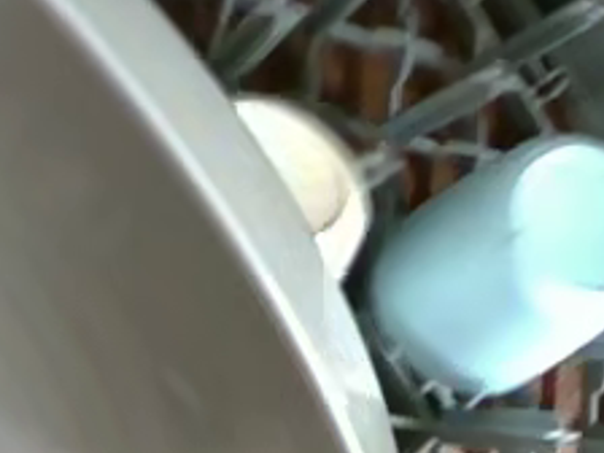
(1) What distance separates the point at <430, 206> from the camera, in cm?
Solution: 29.7 centimeters
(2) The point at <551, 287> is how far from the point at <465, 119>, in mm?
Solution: 153 millimeters
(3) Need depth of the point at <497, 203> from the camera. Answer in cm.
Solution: 25.0 centimeters
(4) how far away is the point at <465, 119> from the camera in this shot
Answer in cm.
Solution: 37.8 centimeters
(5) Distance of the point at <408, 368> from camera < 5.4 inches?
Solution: no
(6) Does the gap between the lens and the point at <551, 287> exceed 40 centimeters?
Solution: no
